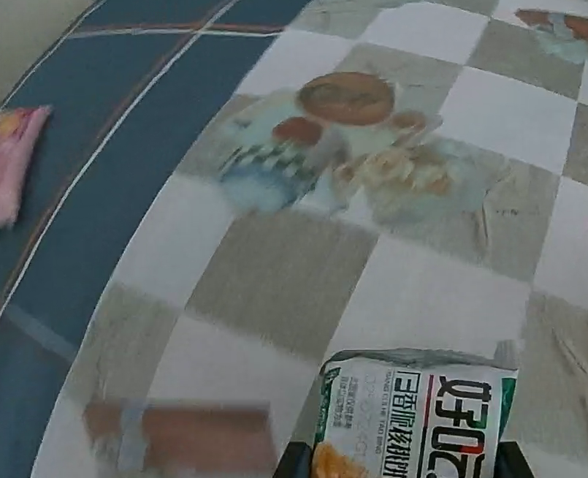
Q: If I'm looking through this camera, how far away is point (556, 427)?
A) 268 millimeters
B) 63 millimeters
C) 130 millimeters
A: C
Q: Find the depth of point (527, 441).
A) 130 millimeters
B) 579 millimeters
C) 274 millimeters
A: A
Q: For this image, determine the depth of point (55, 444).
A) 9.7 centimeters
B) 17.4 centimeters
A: B
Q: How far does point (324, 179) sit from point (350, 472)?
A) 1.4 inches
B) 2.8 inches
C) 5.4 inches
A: C
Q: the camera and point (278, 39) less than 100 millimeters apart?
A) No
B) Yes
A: A
